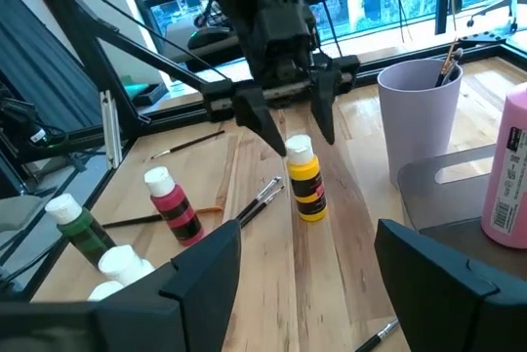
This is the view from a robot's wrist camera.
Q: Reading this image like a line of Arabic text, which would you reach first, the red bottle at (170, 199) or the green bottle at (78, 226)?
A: the red bottle
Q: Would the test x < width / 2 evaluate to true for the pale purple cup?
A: no
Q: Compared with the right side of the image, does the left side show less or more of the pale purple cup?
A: less
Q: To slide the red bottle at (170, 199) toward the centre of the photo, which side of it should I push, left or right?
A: left
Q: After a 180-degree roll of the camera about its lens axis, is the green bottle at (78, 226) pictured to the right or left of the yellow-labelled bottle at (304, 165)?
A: right
